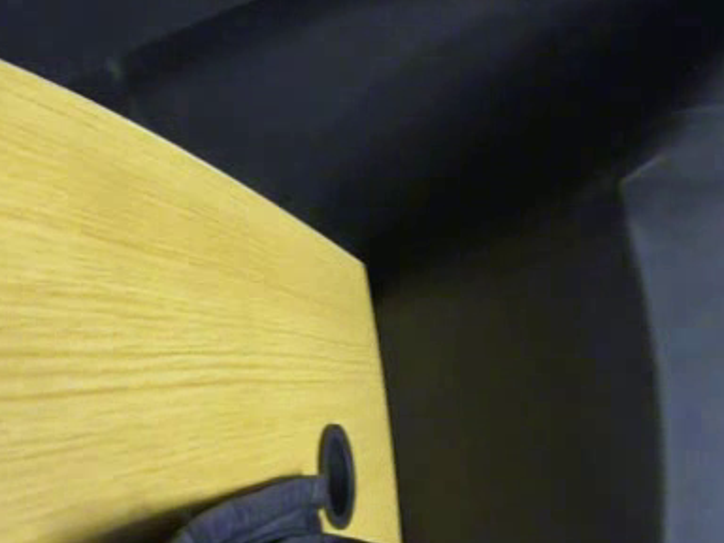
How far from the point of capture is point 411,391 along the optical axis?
1.320 feet

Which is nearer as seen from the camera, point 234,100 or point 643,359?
point 643,359

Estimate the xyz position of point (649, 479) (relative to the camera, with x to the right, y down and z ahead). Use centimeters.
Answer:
(18.7, 12.8, 32.9)

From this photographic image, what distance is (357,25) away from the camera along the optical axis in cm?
42.8

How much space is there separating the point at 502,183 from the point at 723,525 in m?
0.286

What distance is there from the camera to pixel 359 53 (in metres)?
0.433

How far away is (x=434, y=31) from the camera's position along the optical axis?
1.389ft

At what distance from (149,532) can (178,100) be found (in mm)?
418

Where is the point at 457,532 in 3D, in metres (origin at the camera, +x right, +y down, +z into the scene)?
(0.071, 0.190, 0.365)

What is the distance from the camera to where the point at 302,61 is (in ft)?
1.443

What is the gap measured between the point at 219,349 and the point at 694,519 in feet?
1.044

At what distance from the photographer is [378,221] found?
433 mm

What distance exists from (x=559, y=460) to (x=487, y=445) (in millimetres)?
49

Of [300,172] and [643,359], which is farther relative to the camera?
[300,172]

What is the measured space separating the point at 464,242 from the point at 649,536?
244 millimetres

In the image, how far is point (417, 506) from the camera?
1.251 feet

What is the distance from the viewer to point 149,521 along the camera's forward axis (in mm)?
140

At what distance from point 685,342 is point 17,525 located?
1.211 ft

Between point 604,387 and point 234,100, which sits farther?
point 234,100

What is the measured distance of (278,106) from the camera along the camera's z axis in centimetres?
45.0

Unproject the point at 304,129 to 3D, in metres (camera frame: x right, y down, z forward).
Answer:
(-0.037, -0.124, 0.447)
